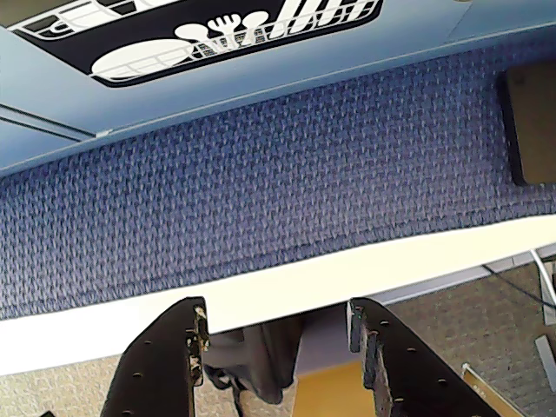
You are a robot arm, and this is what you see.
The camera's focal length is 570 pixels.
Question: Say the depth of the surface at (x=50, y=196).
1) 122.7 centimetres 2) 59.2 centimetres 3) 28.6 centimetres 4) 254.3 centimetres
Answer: 3

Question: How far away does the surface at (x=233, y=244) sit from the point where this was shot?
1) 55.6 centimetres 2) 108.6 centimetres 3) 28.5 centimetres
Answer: 3

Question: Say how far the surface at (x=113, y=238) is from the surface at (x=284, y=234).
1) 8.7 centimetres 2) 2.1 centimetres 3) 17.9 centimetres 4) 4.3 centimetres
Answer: 1

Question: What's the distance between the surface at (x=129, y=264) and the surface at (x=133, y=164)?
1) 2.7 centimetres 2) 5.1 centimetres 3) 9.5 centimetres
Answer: 2

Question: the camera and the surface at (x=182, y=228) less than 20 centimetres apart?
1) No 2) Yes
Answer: 1

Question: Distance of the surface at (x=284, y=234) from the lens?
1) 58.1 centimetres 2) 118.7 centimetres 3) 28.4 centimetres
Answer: 3

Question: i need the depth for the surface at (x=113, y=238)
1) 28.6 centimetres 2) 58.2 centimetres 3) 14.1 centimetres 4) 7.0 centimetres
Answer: 1

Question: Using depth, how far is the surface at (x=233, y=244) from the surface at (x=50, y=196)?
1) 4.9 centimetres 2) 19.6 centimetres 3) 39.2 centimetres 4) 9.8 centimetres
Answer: 4

